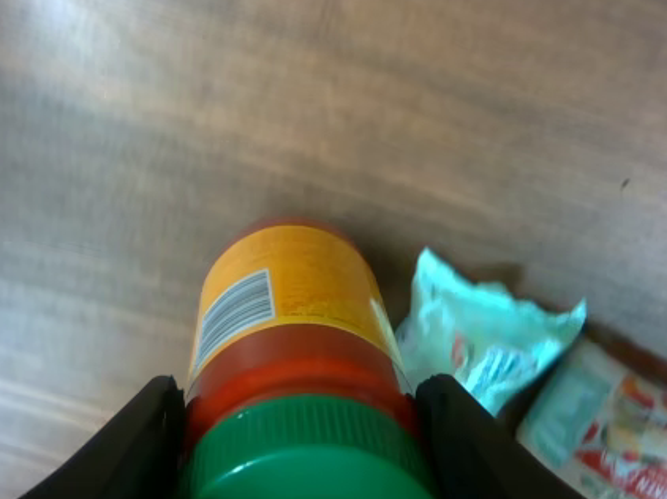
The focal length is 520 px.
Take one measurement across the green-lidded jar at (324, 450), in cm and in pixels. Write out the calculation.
True size ≈ 3.3 cm
Endpoints: (193, 450), (419, 450)
Size in pixels = 419 − 193 = 226 px
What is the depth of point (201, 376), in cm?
9.2
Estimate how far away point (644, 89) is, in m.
0.219
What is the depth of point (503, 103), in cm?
21.8
